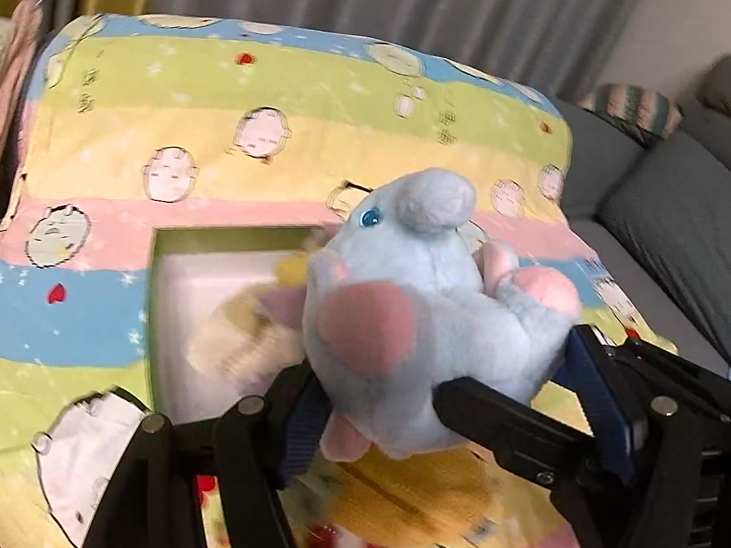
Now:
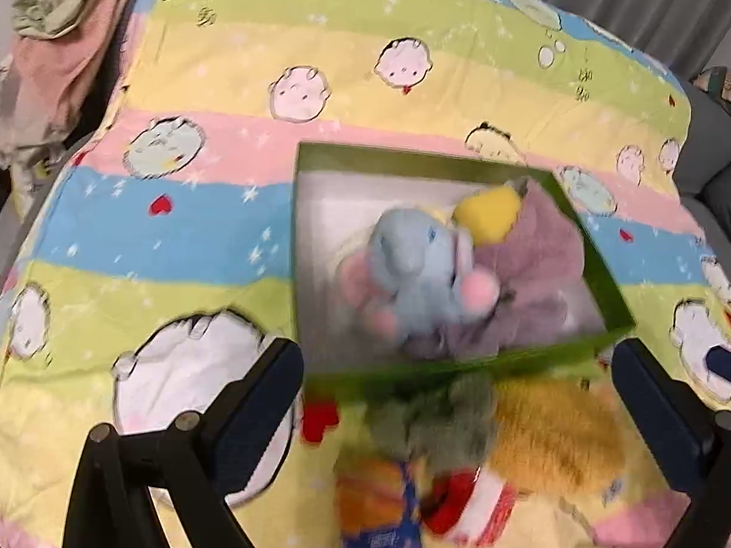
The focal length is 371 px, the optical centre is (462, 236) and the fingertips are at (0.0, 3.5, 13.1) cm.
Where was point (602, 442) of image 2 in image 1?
[457, 488]
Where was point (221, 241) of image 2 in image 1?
[106, 325]
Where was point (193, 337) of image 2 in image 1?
[92, 414]
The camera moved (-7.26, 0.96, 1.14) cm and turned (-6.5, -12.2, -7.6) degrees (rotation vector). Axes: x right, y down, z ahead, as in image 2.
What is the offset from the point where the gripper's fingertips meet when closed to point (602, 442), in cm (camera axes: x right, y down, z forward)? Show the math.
Match in image 1: (457, 488)
Lens distortion: too large to triangulate
Estimated depth ≈ 21.1 cm
Right of the camera ≈ 9.5 cm
Down from the camera ≈ 14.0 cm
From the fingertips = (right, down, depth) - fingertips = (9.5, 14.0, 21.1) - (0.0, 3.5, 13.1) = (9.5, 10.5, 8.0) cm
If I closed now, would that point be between the fingertips? no
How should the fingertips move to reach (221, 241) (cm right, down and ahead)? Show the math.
Match in image 1: (106, 325)
Lens distortion: too large to triangulate
Estimated depth ≈ 27.5 cm
Right of the camera ≈ -21.0 cm
Down from the camera ≈ 0.4 cm
From the fingertips = (right, down, depth) - fingertips = (-21.0, 0.4, 27.5) - (0.0, 3.5, 13.1) = (-21.0, -3.1, 14.4) cm
If I closed now, would that point be between the fingertips? no
